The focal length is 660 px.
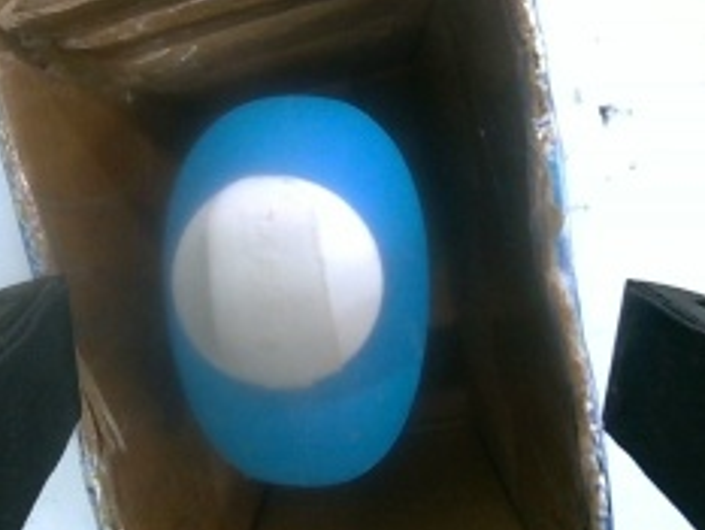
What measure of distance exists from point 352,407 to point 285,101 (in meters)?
0.060

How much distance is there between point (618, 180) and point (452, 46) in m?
0.145

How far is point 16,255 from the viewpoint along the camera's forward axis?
297mm

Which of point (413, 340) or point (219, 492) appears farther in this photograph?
point (219, 492)

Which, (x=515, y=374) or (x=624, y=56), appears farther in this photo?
(x=624, y=56)

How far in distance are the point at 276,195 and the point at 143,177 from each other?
0.113 m

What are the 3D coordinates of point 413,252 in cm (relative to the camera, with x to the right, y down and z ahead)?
(1.1, -0.2, 12.5)

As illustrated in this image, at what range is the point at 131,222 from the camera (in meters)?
0.173

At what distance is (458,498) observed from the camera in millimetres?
223

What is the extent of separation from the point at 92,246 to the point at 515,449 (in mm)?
125

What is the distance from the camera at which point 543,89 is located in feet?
0.397

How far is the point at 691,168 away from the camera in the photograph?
0.290 metres

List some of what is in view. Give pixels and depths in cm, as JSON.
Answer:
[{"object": "white cap", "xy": [295, 289], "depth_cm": 9.2}]

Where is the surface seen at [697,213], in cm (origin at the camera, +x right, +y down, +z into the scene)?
(14.3, -2.2, 29.2)

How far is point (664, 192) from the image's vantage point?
11.44 inches

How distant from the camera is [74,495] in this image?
1.012 ft

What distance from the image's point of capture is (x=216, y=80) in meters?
0.215

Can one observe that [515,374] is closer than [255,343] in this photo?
No
